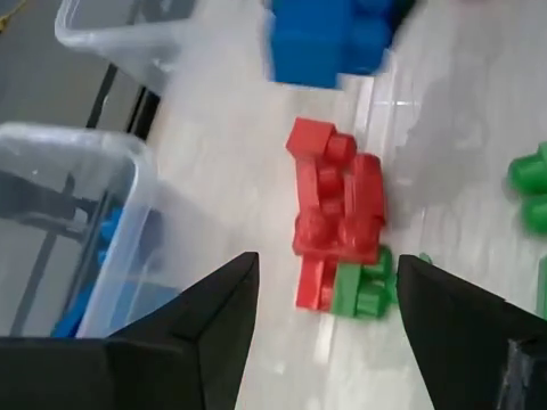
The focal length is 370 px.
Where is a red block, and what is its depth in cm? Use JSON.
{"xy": [313, 297], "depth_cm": 29.4}
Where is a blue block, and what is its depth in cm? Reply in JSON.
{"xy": [311, 23], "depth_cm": 16.9}
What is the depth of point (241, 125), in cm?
41.0
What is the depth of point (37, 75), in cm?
216.8
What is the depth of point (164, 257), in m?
0.278
